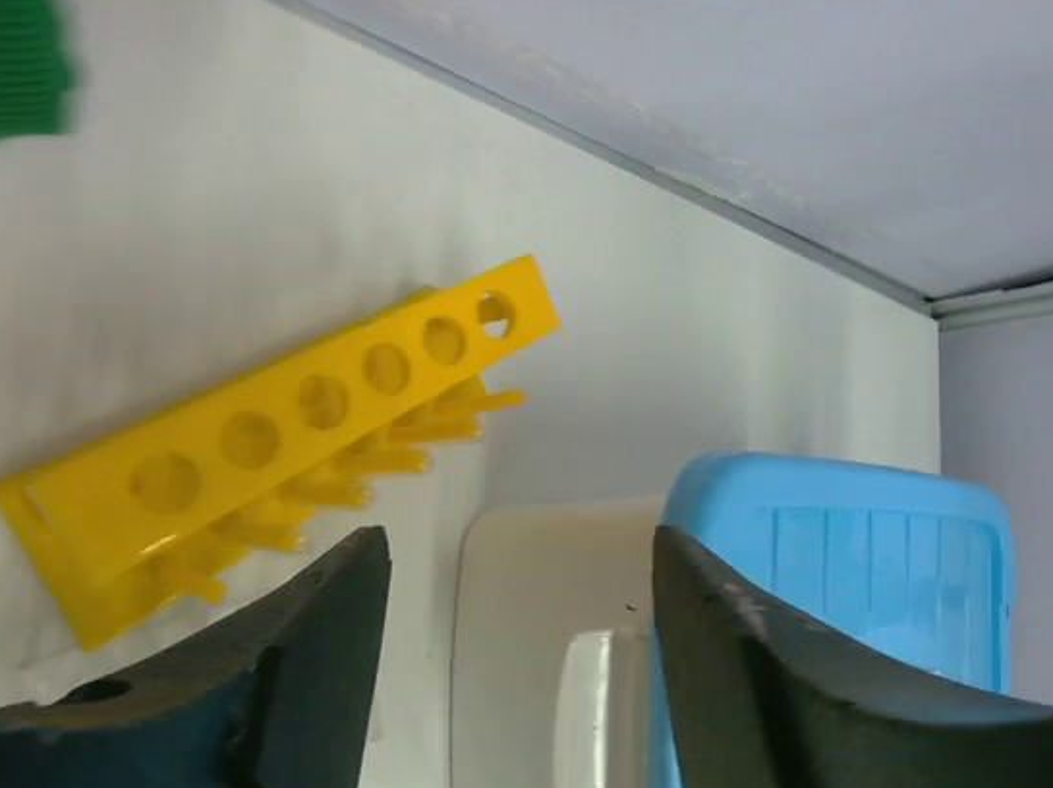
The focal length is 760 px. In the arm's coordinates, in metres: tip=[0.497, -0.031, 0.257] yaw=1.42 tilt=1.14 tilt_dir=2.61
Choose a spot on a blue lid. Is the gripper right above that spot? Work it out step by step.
Blue lid: at (895, 557)
Going straight down, the gripper lands at: (186, 538)
Gap right in the image ≈ 0.292 m
Gap up in the image ≈ -0.012 m
Image right, in the arm's axes = (cos(yaw), sin(yaw)) = (cos(1.42), sin(1.42)) = (0.150, 0.989)
Image up, in the arm's axes = (-sin(yaw), cos(yaw)) = (-0.989, 0.150)
Move = gap right × image right + gap up × image up = 0.292 × (0.150, 0.989) + (-0.012) × (-0.989, 0.150) = (0.056, 0.287) m
Goal = tip + move = (0.497, -0.031) + (0.056, 0.287) = (0.553, 0.256) m
Distance to move = √(0.056² + 0.287²) = 0.292 m
Lined up (within 0.02 m)? 0.292 ≥ 0.02, so no
